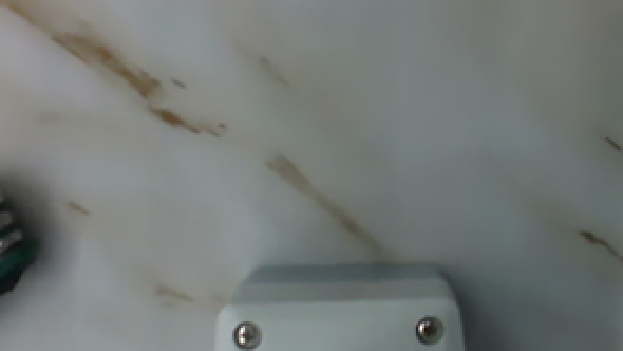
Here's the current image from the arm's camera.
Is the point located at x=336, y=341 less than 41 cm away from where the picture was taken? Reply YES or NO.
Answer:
YES
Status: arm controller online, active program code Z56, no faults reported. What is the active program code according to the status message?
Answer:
Z56
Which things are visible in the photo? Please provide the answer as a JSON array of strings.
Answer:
["white marble-patterned surface with brown veins", "pale grey part with two screws", "dark and green object at the left edge"]
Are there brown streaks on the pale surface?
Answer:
Yes, there are brown streaks on the pale surface.
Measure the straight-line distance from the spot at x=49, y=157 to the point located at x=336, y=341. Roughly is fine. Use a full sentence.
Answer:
The vector from the spot at x=49, y=157 to the point located at x=336, y=341 has a length of 14 cm.
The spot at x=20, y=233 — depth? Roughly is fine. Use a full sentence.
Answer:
The z-distance from the camera to the spot at x=20, y=233 is 33 cm.
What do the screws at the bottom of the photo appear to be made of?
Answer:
They appear to be made of metal.
